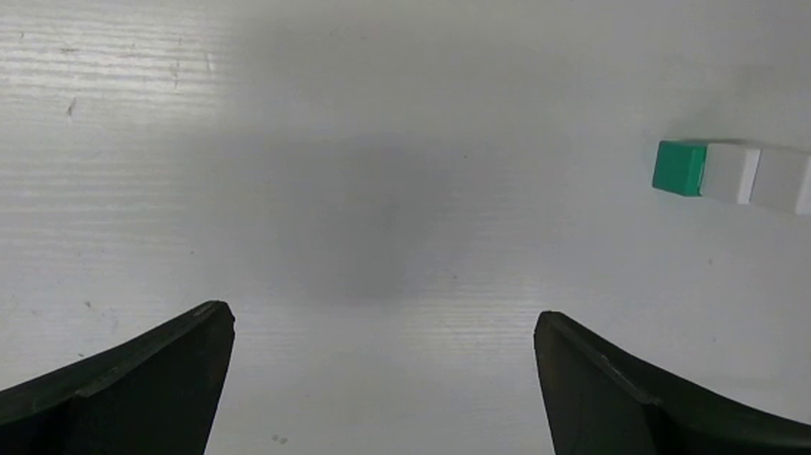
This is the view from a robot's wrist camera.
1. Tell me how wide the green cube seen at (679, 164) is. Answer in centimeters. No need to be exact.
The real-world width of the green cube seen at (679, 164) is close to 3 cm.
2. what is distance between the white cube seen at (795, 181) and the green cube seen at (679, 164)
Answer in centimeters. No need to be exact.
The 3D distance between the white cube seen at (795, 181) and the green cube seen at (679, 164) comes to 7 cm.
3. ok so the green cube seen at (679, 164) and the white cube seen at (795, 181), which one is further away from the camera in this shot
Out of the green cube seen at (679, 164) and the white cube seen at (795, 181), the one further from the camera is the green cube.
